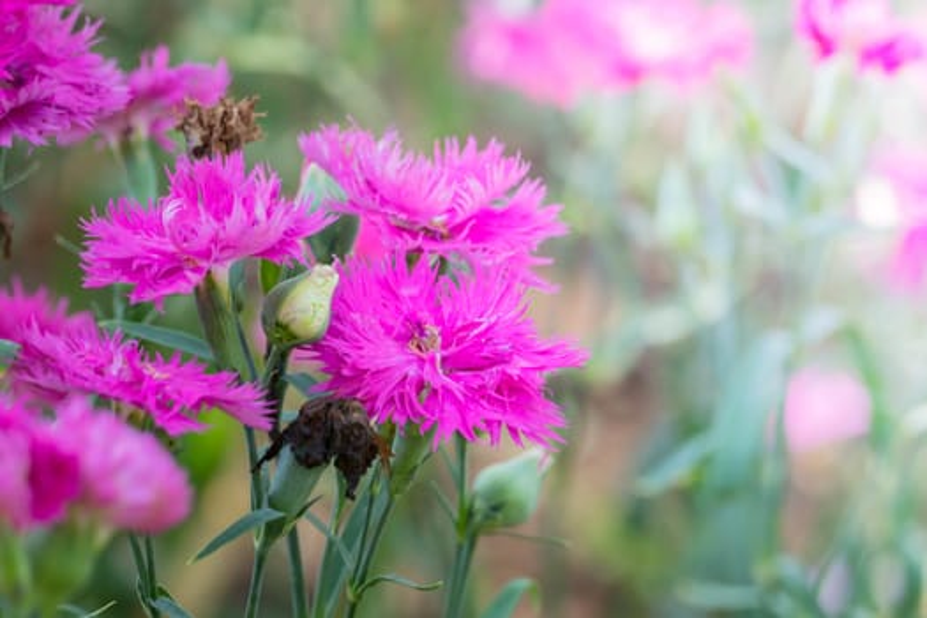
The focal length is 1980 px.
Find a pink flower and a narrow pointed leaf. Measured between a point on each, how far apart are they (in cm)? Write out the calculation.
Pink flower: at (442, 354), depth ≈ 31.4 cm
Narrow pointed leaf: at (239, 530), depth ≈ 31.6 cm
Difference in the image plane ≈ 4.3 cm
Depth difference = 31.6 − 31.4 = 0.2 cm
Straight-line distance = √(difference in the image plane² + depth difference²) = √(4.3² + 0.2²) = 4.3 cm
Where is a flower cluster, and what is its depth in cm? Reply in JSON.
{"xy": [438, 290], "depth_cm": 32.2}
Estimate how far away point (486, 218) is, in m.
0.331
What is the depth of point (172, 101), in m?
0.363
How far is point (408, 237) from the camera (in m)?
0.323
